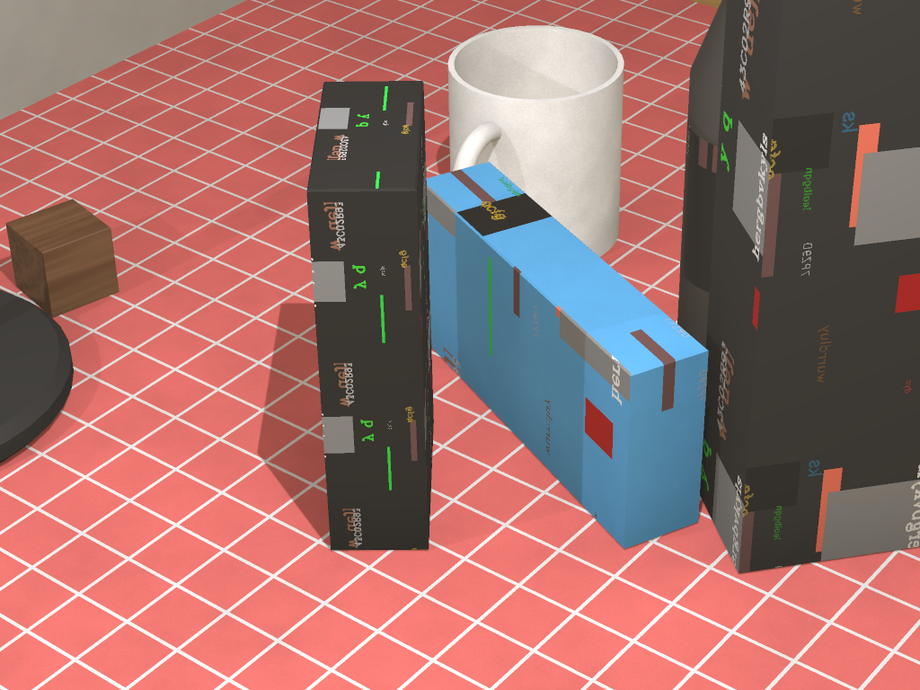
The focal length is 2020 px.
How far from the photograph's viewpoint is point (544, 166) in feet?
3.213

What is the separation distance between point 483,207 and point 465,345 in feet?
0.221

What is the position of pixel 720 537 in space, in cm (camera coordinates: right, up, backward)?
(10.8, -8.0, -83.4)

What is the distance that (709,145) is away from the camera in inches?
34.67

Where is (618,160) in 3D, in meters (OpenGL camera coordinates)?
(0.079, 0.093, -1.011)

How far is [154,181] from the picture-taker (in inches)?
43.25

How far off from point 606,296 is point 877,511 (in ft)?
0.457

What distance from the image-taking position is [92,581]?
32.23 inches

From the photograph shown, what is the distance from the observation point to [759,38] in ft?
2.314

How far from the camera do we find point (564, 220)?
99.8 centimetres

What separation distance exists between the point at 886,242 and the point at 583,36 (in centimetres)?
32.1

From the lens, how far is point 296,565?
82.5 cm

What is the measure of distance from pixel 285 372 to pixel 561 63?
228 millimetres

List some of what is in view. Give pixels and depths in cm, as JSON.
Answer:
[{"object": "box", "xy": [373, 312], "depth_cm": 76.7}]

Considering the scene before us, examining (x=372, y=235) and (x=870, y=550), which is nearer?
(x=372, y=235)

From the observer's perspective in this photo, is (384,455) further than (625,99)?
No

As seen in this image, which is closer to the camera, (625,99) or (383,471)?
(383,471)

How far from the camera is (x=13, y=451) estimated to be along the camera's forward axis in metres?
0.883
